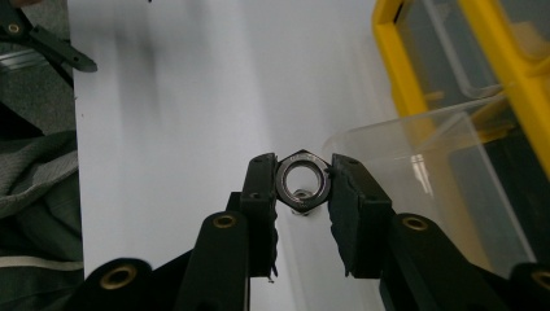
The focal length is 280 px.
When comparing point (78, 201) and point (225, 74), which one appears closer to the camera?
point (225, 74)

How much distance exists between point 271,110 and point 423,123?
0.479 feet

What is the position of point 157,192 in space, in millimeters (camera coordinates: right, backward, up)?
(-108, -261, -35)

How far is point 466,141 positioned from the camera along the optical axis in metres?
0.16

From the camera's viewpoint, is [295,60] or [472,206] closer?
[472,206]

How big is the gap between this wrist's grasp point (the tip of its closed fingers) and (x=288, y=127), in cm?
15.8

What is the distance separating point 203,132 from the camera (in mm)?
274

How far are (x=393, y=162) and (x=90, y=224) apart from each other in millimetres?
281

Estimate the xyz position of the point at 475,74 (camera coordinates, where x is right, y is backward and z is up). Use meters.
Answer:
(0.114, -0.159, 0.046)

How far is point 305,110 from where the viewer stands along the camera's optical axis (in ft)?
0.89

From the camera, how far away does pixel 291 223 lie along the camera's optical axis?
0.796 ft

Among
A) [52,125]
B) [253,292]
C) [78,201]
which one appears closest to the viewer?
[253,292]

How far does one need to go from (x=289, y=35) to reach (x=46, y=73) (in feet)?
3.83

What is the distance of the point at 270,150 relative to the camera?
0.861 ft

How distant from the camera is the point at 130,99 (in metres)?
0.29

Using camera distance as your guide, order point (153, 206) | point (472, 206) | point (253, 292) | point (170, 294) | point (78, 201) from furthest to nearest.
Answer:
point (78, 201), point (153, 206), point (253, 292), point (472, 206), point (170, 294)

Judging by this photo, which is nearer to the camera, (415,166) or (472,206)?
(472,206)

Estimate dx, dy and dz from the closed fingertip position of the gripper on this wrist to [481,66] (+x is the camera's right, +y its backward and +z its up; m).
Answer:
(0.107, -0.044, 0.056)

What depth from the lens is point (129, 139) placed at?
279mm

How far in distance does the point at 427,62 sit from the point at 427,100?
30 mm

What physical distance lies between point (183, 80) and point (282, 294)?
225 millimetres

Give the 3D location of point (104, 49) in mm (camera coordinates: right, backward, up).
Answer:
(-190, -312, 118)

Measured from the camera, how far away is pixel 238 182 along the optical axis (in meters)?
0.26

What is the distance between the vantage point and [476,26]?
15.3 centimetres

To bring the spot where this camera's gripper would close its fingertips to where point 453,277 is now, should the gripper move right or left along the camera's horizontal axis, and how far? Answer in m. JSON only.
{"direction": "right", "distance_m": 0.024}

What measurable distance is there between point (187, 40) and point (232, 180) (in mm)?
166

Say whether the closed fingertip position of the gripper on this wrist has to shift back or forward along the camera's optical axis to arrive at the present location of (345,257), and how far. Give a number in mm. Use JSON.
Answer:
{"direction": "back", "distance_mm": 31}
